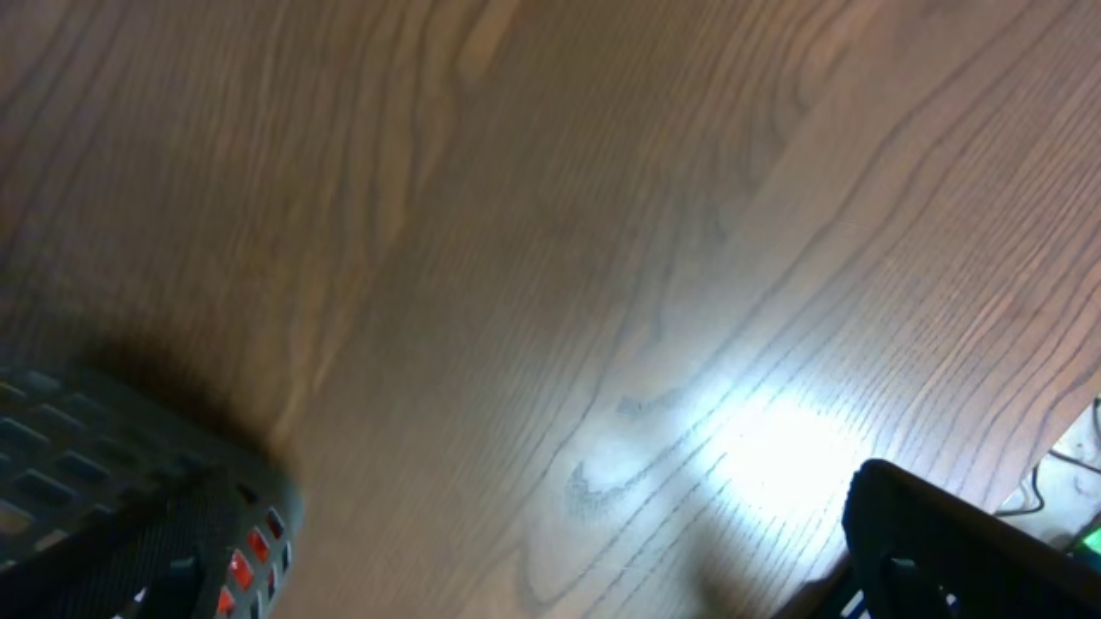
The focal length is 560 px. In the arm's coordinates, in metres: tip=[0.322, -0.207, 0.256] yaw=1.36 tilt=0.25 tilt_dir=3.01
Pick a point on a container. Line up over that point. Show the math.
Container: at (119, 473)
Where the gripper would land: (557, 285)
Error right in the picture ≈ -0.254 m
Error up in the picture ≈ -0.102 m
Picture right, in the arm's axes = (cos(yaw), sin(yaw)) = (cos(1.36), sin(1.36)) = (0.209, 0.978)
Picture up, in the arm's axes = (-sin(yaw), cos(yaw)) = (-0.978, 0.209)
Move = error right × picture right + error up × picture up = -0.254 × (0.209, 0.978) + (-0.102) × (-0.978, 0.209) = (0.047, -0.270) m
Target = tip + move = (0.322, -0.207) + (0.047, -0.270) = (0.369, -0.477) m
Distance to move = √(0.047² + (-0.270)²) = 0.274 m
Already lined up (within 0.02 m)? 0.274 ≥ 0.02, so no
